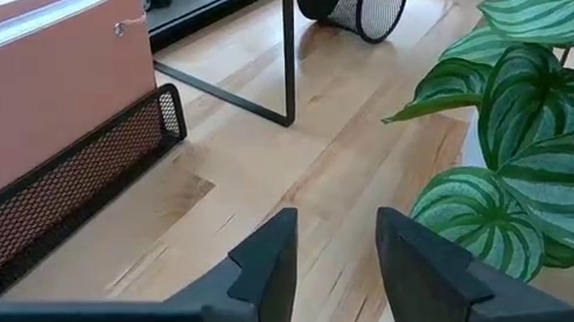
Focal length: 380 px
| the plant at [557, 130] left or right of hand | Right. |
| jaw tips to the plant at [557, 130] forward along the gripper's axis | 67 millimetres. |
| the plant at [557, 130] vertical displacement from end effector boresight, wrist camera | Up by 10 millimetres. |
